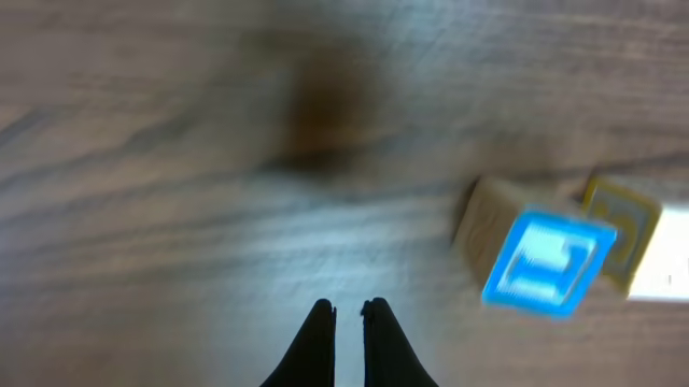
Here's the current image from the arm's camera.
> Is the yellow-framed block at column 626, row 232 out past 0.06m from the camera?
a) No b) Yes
b
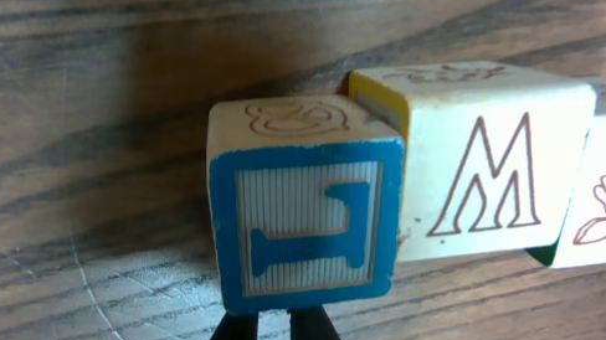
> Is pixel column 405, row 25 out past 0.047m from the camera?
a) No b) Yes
b
